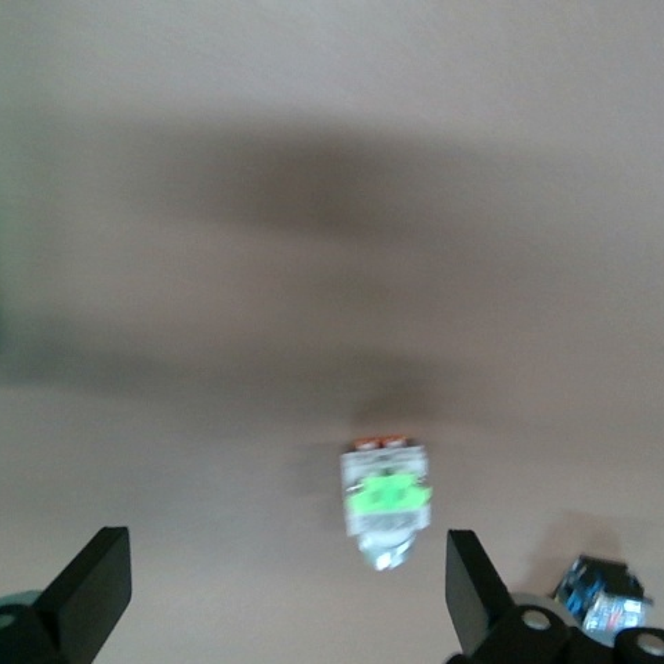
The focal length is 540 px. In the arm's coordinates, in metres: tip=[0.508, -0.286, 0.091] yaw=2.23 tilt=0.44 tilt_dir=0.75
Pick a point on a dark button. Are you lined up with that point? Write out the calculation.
Dark button: pixel (603, 602)
Spot straight below the gripper: (291, 375)
Offset right in the picture ≈ 0.166 m
Offset up in the picture ≈ -0.141 m
Picture right, in the arm's axes = (cos(yaw), sin(yaw)) = (cos(2.23), sin(2.23)) = (-0.612, 0.790)
Picture up, in the arm's axes = (-sin(yaw), cos(yaw)) = (-0.790, -0.612)
Move = offset right · picture right + offset up · picture up = 0.166 · (-0.612, 0.790) + (-0.141) · (-0.790, -0.612) = (0.010, 0.217) m
Goal = tip + move = (0.508, -0.286) + (0.010, 0.217) = (0.518, -0.069) m
Distance to move = √(0.010² + 0.217²) = 0.217 m
Lined up (within 0.02 m)? 0.217 ≥ 0.02, so no
